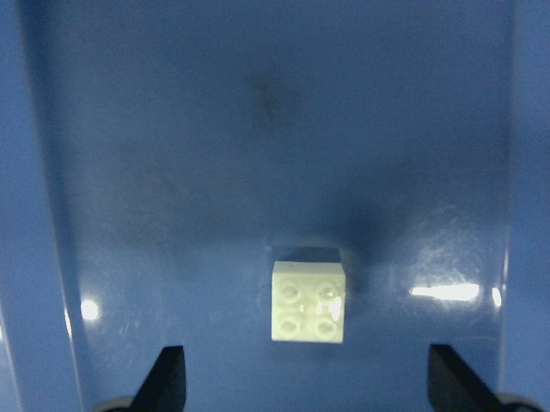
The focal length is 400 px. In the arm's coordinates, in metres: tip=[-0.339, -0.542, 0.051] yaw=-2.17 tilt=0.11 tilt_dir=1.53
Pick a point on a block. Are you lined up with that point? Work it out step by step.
Block: pixel (308, 291)
Spot straight below the gripper: (308, 318)
Error right in the picture: about 0.000 m
Error up in the picture: about 0.012 m
Picture right, in the arm's axes = (cos(yaw), sin(yaw)) = (cos(-2.17), sin(-2.17)) = (-0.564, -0.826)
Picture up, in the arm's axes = (-sin(yaw), cos(yaw)) = (0.826, -0.564)
Move = error right * picture right + error up * picture up = 0.000 * (-0.564, -0.826) + 0.012 * (0.826, -0.564) = (0.010, -0.007) m
New position = tip + move = (-0.339, -0.542) + (0.010, -0.007) = (-0.329, -0.549) m
Length of the move = sqrt(0.010^2 + (-0.007)^2) = 0.012 m
Lined up (within 0.02 m)? 0.012 < 0.02, so yes
